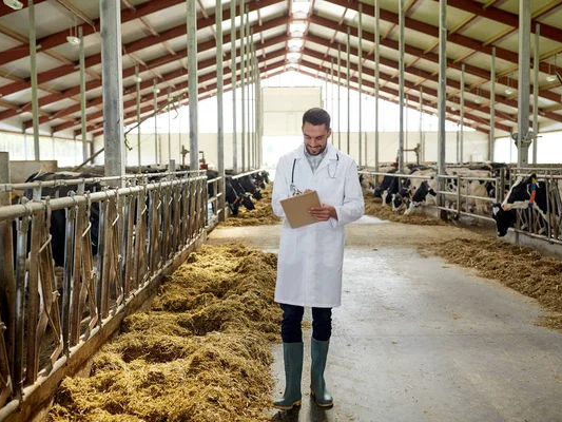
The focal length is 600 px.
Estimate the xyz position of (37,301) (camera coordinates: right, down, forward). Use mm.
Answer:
(-1231, 456, 3018)

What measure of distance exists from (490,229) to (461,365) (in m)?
8.32

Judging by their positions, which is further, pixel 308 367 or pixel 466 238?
pixel 466 238

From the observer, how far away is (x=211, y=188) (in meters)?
14.4

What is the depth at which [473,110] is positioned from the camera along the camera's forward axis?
35.4m

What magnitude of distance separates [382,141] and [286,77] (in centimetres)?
752

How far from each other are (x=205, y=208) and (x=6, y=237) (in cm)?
778

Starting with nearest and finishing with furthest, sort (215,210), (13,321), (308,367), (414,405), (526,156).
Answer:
(13,321)
(414,405)
(308,367)
(526,156)
(215,210)

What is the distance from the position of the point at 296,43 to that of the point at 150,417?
3127 centimetres

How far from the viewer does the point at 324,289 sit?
3340mm

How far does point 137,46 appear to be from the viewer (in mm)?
21886

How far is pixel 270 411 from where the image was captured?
10.8 feet

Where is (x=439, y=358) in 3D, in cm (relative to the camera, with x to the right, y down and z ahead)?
(111, 103, 419)

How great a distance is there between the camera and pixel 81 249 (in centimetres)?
364

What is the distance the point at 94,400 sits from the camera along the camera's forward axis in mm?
3202

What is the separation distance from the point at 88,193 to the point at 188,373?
1.30 metres

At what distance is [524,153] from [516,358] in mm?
6593

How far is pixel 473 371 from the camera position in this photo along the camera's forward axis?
3911mm

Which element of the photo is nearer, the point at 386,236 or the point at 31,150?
the point at 386,236

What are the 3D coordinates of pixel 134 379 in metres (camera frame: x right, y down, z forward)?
(-0.85, 0.97, 3.46)

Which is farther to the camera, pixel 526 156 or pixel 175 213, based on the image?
pixel 526 156

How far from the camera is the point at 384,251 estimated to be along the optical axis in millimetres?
9189

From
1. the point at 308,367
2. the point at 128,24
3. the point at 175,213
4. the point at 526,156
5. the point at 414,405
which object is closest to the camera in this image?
the point at 414,405
